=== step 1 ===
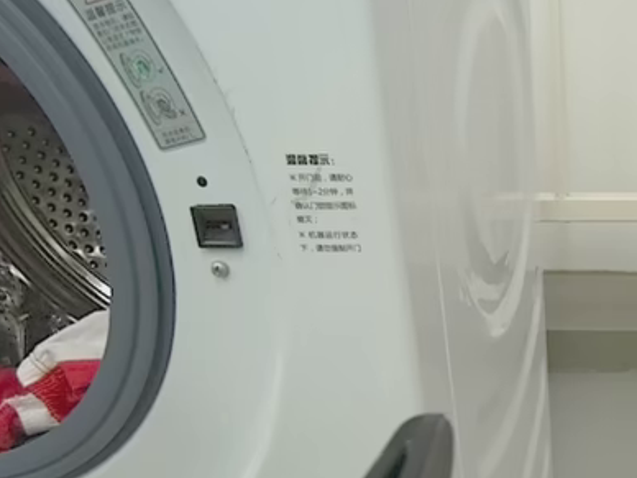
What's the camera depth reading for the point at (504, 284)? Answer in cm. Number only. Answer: 57.8
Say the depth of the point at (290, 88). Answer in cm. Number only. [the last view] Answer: 37.1
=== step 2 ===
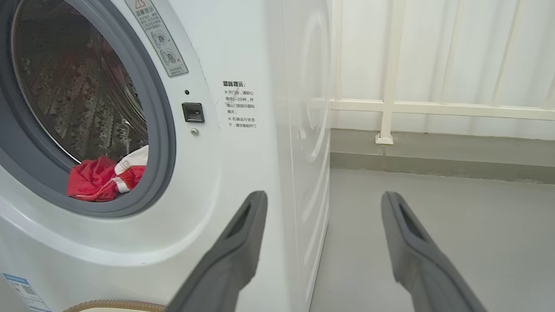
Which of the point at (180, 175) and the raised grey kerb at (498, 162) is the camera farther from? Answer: raised grey kerb at (498, 162)
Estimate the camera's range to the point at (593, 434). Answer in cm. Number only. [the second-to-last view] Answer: 96.7
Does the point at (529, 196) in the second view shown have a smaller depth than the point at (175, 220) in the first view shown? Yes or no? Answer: No
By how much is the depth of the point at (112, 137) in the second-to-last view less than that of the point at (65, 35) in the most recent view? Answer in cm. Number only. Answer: 13.0
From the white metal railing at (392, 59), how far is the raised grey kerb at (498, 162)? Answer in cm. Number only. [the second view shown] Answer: 53.1
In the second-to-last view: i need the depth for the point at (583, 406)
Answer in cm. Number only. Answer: 103.2
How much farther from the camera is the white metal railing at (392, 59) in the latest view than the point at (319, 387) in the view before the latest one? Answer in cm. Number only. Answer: 54.1
